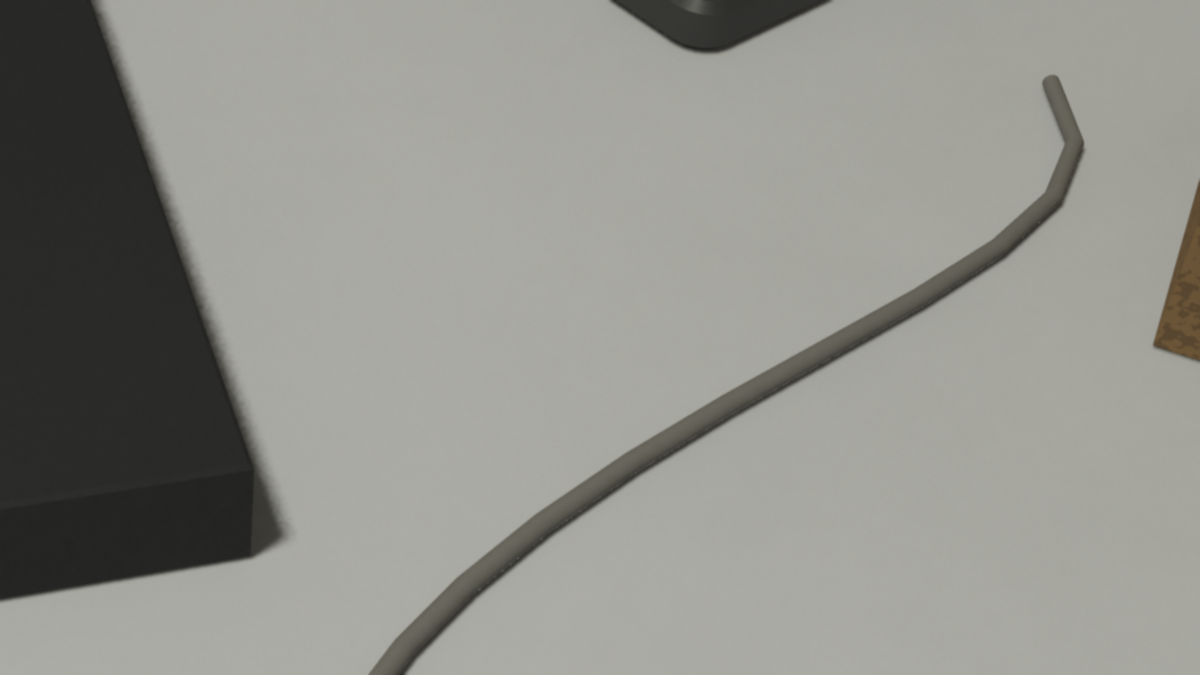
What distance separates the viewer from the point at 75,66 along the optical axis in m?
0.42

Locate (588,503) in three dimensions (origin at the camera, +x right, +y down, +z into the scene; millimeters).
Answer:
(-2, 27, 382)

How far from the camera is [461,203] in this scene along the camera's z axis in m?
0.44

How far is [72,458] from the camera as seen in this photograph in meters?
0.35

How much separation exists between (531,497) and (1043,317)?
11.1cm

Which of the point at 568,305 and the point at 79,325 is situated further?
the point at 568,305

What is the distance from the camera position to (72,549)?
1.153ft

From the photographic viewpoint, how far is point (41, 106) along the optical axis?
1.353 feet

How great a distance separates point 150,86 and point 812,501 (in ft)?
0.52

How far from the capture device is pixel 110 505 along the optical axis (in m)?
0.35

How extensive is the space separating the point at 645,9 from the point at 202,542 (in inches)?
6.99

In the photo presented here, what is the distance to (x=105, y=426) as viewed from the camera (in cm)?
35.5

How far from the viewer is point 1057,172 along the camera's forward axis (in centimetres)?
46.6

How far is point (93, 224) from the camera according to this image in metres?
0.39

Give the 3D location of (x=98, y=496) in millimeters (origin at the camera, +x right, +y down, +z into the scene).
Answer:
(-74, 23, 346)

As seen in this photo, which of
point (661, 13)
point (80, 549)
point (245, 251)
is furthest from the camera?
point (661, 13)

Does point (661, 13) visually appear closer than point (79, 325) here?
No

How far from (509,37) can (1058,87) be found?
0.11 meters

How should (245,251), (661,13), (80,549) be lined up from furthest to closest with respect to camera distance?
(661,13)
(245,251)
(80,549)

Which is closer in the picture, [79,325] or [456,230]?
[79,325]

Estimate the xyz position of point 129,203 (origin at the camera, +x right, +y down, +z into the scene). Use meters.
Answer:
(-0.079, -0.022, 0.395)

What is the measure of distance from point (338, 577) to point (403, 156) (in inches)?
4.31

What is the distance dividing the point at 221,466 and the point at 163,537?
0.050 feet
